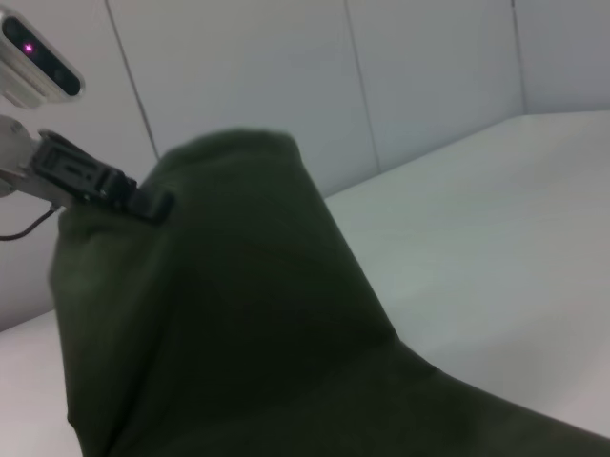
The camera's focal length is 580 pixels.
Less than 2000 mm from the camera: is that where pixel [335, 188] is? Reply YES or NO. YES
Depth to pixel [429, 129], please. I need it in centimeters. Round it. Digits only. 112
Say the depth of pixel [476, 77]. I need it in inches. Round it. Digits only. 46
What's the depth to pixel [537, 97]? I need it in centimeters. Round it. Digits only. 119
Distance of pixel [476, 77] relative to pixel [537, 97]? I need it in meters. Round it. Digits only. 0.14
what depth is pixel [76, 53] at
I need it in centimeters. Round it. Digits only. 77
